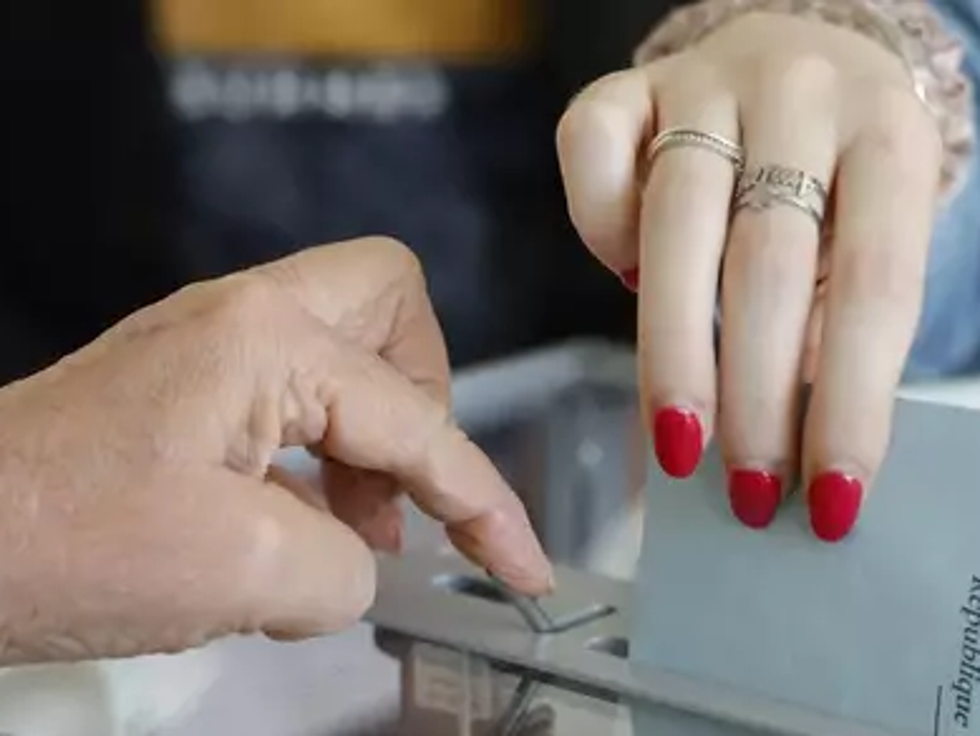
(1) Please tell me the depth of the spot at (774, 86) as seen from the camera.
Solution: The spot at (774, 86) sits about 28 in away.
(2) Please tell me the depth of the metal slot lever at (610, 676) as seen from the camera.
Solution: The metal slot lever at (610, 676) sits about 27 in away.
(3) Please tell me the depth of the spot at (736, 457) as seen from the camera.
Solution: The spot at (736, 457) sits about 26 in away.
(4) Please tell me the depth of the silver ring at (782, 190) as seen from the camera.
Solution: The silver ring at (782, 190) sits about 27 in away.
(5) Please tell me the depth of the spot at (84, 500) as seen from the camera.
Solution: The spot at (84, 500) sits about 25 in away.
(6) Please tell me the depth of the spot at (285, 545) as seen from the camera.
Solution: The spot at (285, 545) sits about 26 in away.
